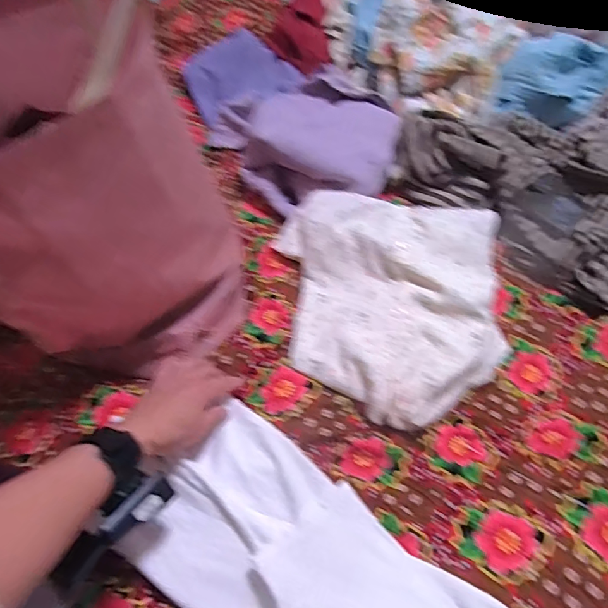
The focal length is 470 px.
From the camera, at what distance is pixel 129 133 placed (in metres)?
0.406

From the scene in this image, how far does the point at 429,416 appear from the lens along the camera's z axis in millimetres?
545

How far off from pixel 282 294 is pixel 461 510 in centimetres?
33.9

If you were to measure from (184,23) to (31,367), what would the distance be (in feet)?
2.371

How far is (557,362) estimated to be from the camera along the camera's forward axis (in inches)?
23.49

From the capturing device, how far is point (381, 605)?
1.482 ft

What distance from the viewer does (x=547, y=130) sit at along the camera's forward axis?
73.2 centimetres

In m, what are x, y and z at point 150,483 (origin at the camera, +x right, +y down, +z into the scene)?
(-0.142, 0.166, 0.433)

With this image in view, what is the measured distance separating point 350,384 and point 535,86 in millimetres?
556

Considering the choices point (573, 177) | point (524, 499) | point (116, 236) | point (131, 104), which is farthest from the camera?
point (573, 177)

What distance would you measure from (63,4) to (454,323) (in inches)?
22.56

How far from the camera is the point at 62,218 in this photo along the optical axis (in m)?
0.400

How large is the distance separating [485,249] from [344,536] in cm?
38.2

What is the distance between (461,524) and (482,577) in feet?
0.168

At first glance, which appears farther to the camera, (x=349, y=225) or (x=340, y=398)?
(x=349, y=225)

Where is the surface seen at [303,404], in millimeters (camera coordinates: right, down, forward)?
(0, 117, 547)

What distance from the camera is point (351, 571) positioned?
46.5 centimetres

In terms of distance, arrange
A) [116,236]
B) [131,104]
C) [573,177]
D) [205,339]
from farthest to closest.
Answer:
1. [573,177]
2. [205,339]
3. [116,236]
4. [131,104]

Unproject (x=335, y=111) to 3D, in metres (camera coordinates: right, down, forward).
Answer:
(0.050, -0.300, 0.729)

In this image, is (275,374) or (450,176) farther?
(450,176)

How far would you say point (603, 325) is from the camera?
0.603 metres

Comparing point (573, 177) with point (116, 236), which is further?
point (573, 177)

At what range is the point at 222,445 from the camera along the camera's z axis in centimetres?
51.8
